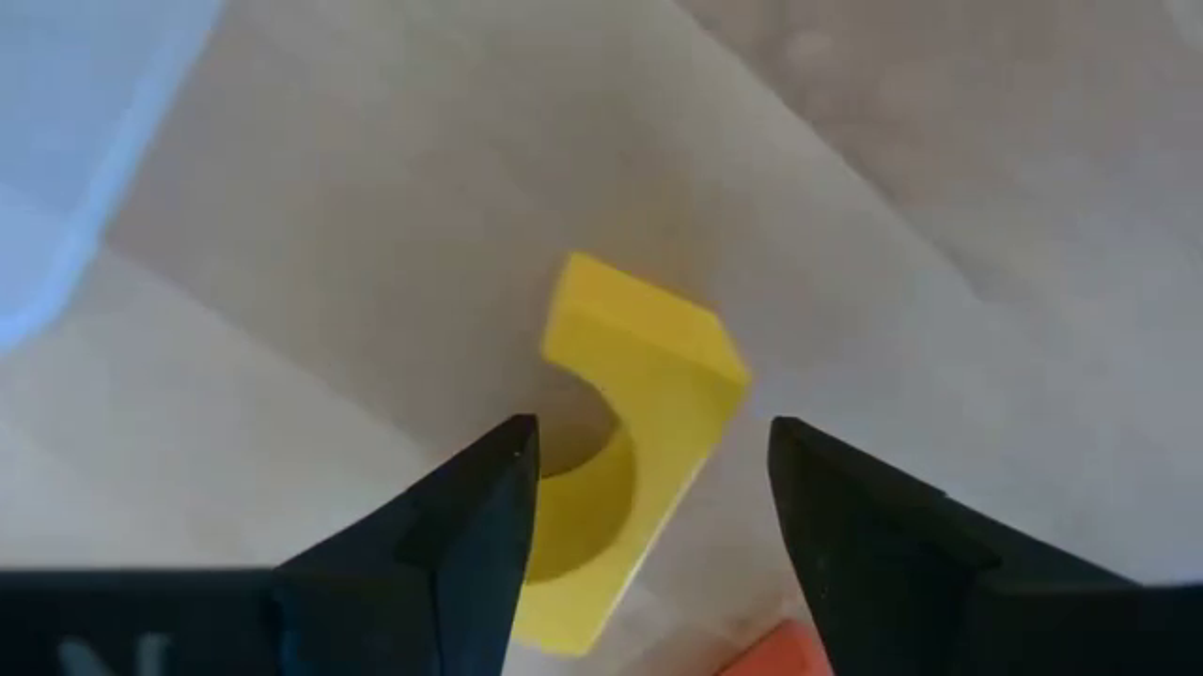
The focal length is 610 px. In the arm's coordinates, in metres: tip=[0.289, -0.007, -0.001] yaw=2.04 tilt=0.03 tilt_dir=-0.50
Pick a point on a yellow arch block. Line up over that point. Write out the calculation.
Yellow arch block: at (632, 337)
Where the gripper would land: (658, 444)
Error right in the image ~ -0.006 m
Error up in the image ~ 0.024 m
Image right, in the arm's axes = (cos(yaw), sin(yaw)) = (cos(2.04), sin(2.04)) = (-0.452, 0.892)
Image up, in the arm's axes = (-sin(yaw), cos(yaw)) = (-0.892, -0.452)
Move = error right * image right + error up * image up = -0.006 * (-0.452, 0.892) + 0.024 * (-0.892, -0.452) = (-0.019, -0.016) m
Goal = tip + move = (0.289, -0.007) + (-0.019, -0.016) = (0.270, -0.023) m
Length of the move = sqrt((-0.019)**2 + (-0.016)**2) = 0.025 m
Lined up already (within 0.02 m)? 0.025 >= 0.02, so no
